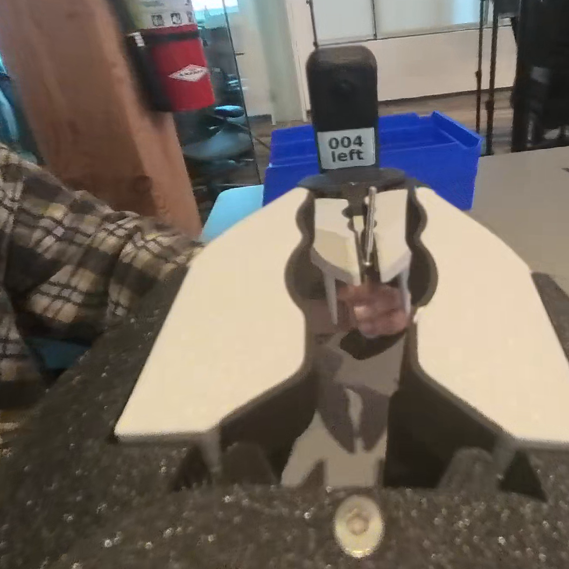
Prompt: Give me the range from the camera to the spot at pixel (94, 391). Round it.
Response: approx. 8 centimetres

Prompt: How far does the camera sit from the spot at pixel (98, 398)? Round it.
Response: approx. 8 centimetres

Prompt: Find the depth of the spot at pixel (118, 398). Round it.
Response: approx. 8 centimetres

